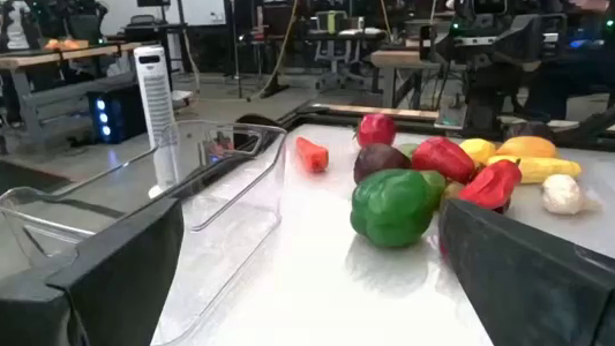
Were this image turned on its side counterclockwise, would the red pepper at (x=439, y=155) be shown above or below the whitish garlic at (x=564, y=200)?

below

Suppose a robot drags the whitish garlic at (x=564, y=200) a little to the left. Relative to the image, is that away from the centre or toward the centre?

toward the centre

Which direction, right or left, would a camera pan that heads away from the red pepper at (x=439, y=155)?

left

